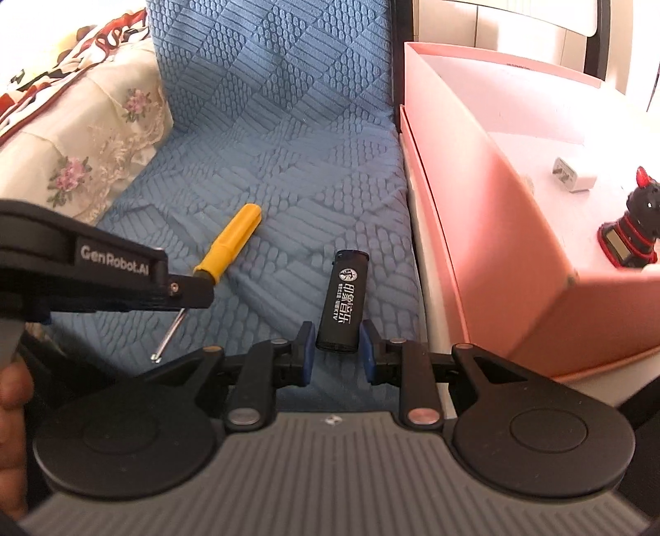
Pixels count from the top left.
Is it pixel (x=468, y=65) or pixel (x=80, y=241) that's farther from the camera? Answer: pixel (x=468, y=65)
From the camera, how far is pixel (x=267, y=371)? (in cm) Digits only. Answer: 7.5
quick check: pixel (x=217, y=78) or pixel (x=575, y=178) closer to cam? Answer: pixel (x=575, y=178)
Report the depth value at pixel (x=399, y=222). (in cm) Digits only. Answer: 23.9
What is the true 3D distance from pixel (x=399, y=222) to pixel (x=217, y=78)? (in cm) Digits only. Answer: 30.1
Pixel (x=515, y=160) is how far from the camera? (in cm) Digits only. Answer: 29.3
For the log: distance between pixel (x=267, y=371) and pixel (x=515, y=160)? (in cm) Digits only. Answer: 34.2
